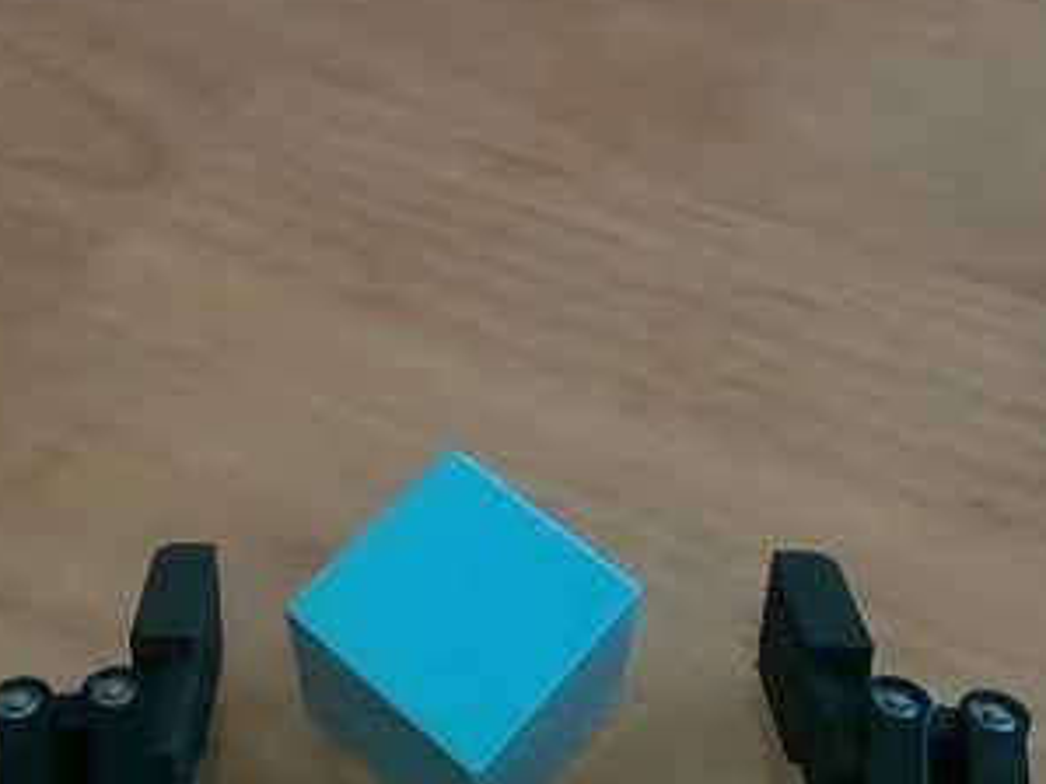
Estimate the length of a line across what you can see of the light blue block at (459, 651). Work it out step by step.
Real size ≈ 4.0 cm
Endpoints: (357, 760), (571, 533)
Apparent size = sqrt((571 - 357)^2 + (760 - 533)^2) = 312 px
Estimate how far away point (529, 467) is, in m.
0.206
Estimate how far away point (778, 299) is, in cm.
22.5
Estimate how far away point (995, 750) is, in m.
0.139
